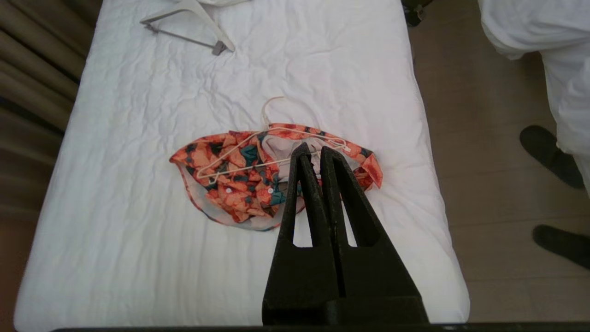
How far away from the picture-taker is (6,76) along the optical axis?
4.536 ft

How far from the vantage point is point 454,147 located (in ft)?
4.235

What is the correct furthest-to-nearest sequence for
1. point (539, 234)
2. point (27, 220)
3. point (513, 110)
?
point (27, 220)
point (513, 110)
point (539, 234)

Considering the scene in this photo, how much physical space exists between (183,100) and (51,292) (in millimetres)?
650

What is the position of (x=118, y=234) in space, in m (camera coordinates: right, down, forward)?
(-0.495, 0.189, 0.817)

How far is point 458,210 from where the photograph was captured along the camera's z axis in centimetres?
119.3

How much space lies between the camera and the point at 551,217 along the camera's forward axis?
3.644 ft

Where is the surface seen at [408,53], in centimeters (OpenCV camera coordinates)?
(31.5, -31.9, 83.9)

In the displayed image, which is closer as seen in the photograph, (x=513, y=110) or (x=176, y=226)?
(x=176, y=226)

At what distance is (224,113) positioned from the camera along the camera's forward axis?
88.5 centimetres

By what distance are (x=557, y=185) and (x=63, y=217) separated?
68.63 inches

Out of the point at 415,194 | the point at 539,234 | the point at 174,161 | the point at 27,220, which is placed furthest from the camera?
the point at 27,220

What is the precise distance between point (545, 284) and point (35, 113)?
2411 mm

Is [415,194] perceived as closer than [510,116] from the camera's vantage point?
Yes

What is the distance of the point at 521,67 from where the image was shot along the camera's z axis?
4.451 feet

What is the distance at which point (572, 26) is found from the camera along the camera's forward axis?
0.784 meters

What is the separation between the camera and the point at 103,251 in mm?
807

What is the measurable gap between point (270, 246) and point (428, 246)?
1.143 feet

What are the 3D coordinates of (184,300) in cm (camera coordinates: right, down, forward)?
(-27.1, 32.3, 70.6)

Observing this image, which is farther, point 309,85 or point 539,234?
point 539,234

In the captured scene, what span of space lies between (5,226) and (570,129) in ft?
7.749

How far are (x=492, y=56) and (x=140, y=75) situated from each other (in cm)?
154.7

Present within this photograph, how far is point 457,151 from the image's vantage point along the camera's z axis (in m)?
1.281
